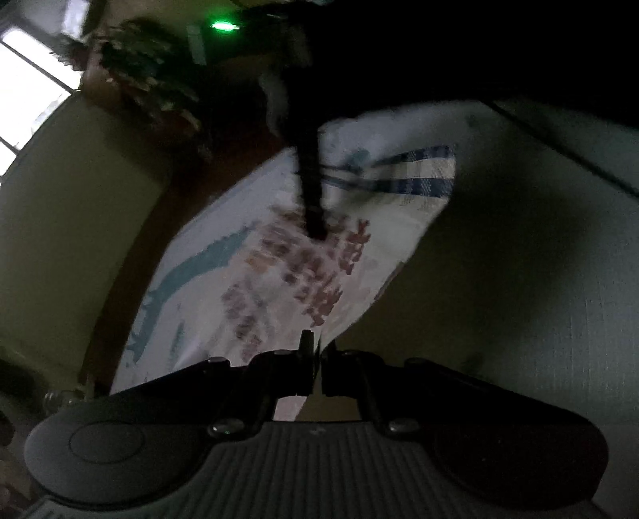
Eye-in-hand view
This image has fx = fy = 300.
Input: The point at 500,342 closer than 21 cm to the lens? Return a boolean.
Output: true
Input: The point at 301,495 is how far from the point at 141,113, in cm? Number only.
Output: 148.3
Input: How far away does the point at 89,330 sit from the point where this was shot, in cm? Number only.
Output: 119.5
Input: Give me the range from the camera to the point at 301,495. In cm, please. Number only.
Output: 4.0
Input: How long would a straight line from the point at 89,330 to the point at 538,257 be, in cm? Number only.
Output: 171.4
Input: Estimate the real-world distance between the point at 84,171 and the point at 384,308. In cm, please. Number only.
Output: 178.1
Input: ok so the point at 384,308 and the point at 84,171, which one is further away from the camera in this shot
Output: point at 84,171
